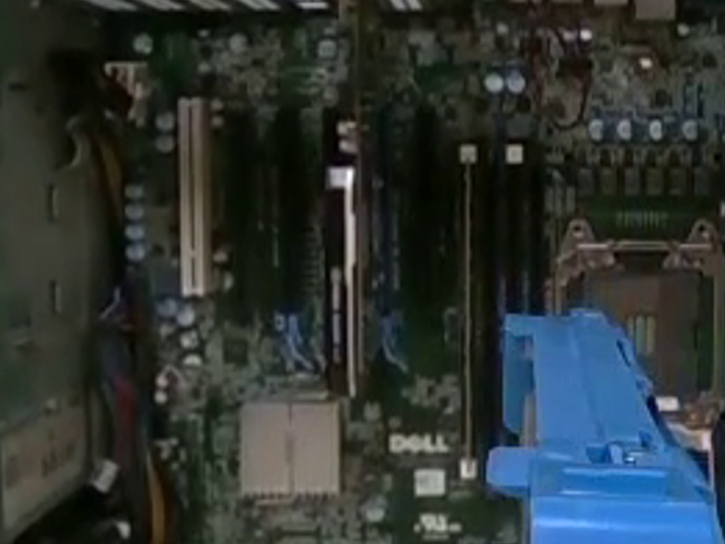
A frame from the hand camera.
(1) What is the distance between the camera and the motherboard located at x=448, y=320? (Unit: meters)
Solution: 0.498 m.
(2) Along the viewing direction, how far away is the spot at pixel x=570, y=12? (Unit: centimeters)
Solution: 47.4 cm.
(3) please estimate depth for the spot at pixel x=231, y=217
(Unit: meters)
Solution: 0.503 m.
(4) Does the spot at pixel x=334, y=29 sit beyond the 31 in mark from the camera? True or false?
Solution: False.
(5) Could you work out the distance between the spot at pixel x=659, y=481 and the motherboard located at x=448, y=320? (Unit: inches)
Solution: 14.5 in.
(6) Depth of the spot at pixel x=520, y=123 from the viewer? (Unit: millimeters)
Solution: 484 mm.
